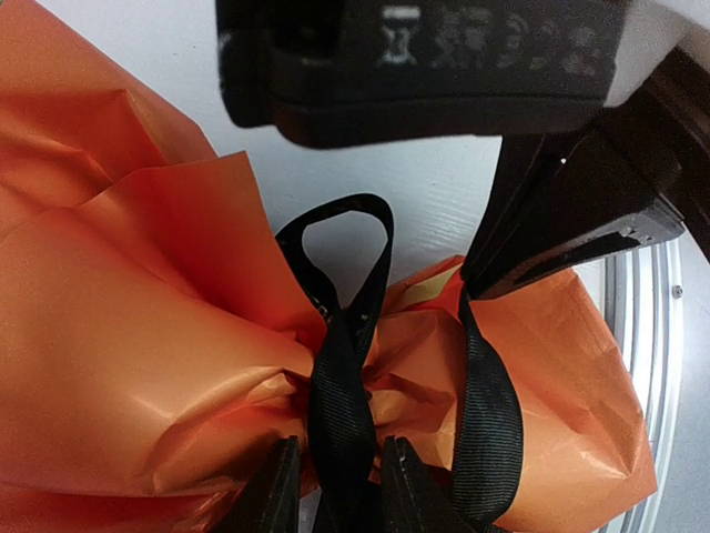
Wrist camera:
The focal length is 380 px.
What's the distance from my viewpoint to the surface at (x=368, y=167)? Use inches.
approximately 7.9 in

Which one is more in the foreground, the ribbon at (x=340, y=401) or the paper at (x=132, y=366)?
the paper

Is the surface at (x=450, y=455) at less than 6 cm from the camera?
no

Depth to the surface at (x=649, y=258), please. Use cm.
approximately 23.2 cm

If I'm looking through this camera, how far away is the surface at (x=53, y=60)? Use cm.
approximately 8.9 cm

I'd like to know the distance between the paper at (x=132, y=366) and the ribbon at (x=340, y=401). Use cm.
approximately 5.5 cm

